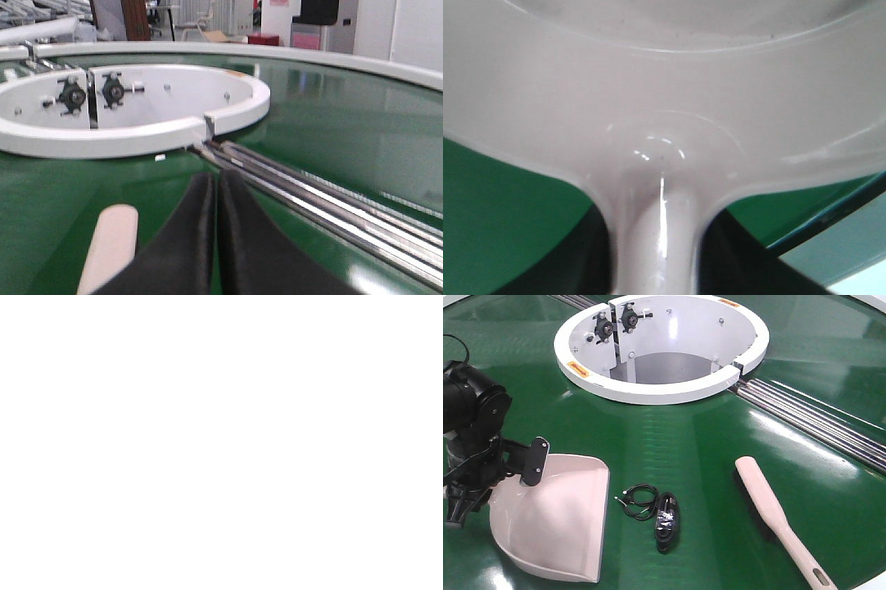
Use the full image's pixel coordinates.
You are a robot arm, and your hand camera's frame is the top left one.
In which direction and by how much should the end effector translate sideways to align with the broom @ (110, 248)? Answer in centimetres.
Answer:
Left by 8.2 cm
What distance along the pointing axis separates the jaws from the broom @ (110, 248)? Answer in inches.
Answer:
6.6 in
